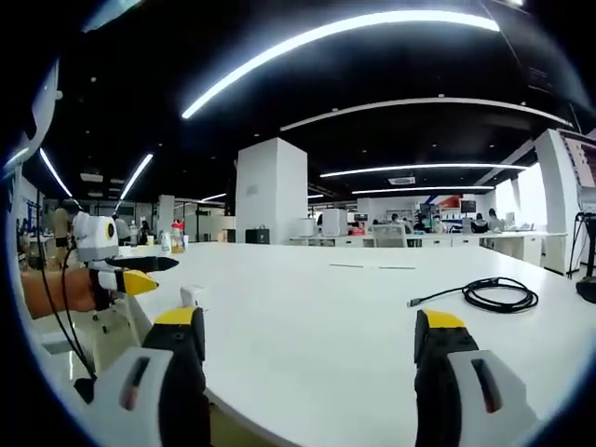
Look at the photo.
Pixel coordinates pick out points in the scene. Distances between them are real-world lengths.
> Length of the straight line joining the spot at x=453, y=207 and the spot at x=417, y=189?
around 4.5 ft
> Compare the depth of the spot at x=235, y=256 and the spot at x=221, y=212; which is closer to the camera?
the spot at x=235, y=256
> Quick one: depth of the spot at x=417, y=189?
around 16.8 ft
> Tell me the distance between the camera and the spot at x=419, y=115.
around 8.4 ft
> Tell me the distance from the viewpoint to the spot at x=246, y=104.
around 8.2 ft
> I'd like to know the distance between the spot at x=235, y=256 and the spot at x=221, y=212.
around 16.3 ft
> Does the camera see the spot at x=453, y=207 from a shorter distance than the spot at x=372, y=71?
no
